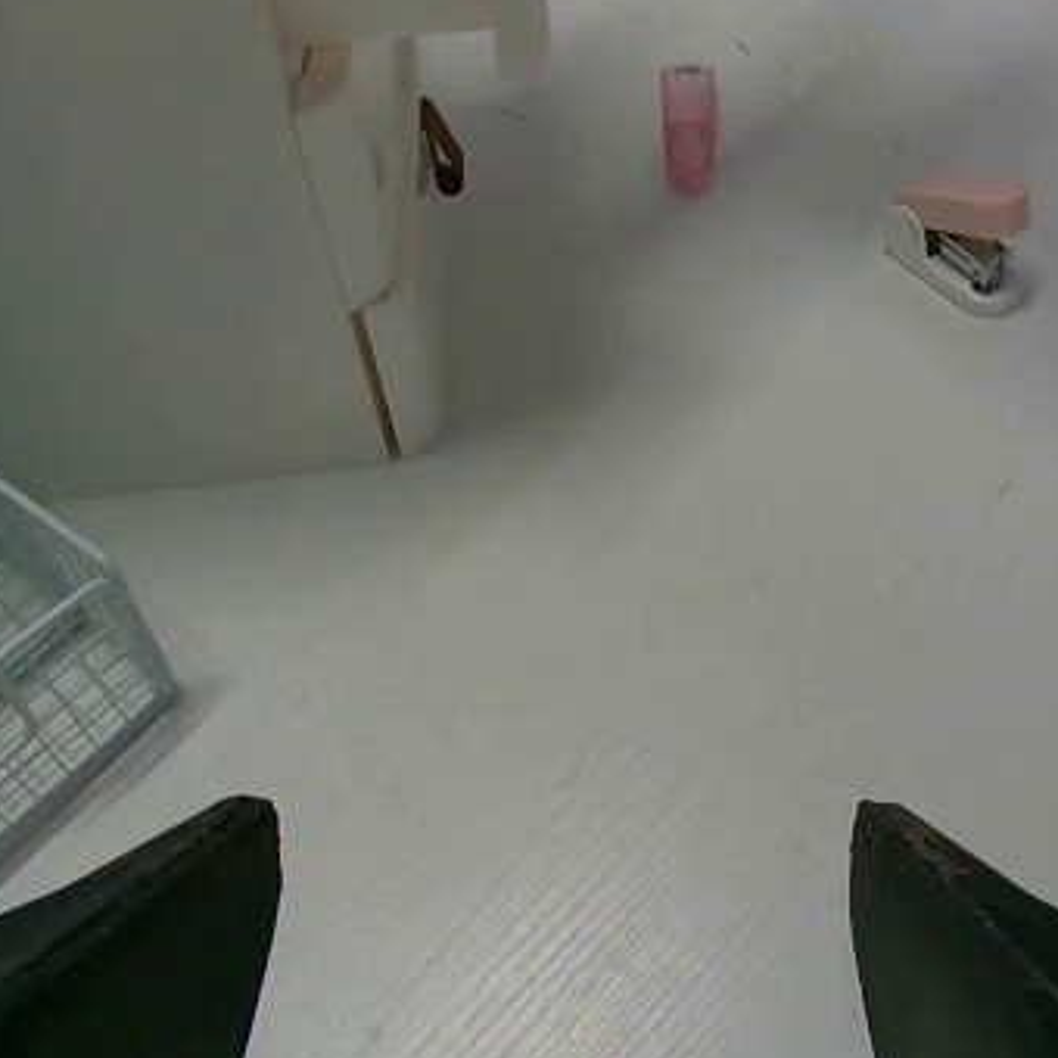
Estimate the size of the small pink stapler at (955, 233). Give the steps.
Real size ≈ 5.0 cm
Endpoints: (950, 300), (961, 173)
Size in pixels = √((961 - 950)² + (300 - 173)²) = 127 px
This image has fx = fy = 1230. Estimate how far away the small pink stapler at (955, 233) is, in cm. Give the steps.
Distance from the camera = focal length × real size / size in pixels = 1230 × 5.0 / 127 = 48.4 cm
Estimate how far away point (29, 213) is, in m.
0.359
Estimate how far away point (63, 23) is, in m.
0.307
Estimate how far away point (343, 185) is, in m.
0.357
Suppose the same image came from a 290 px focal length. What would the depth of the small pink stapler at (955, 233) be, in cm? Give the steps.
Distance from the camera = focal length × real size / size in pixels = 290 × 5.0 / 127 = 11.4 cm
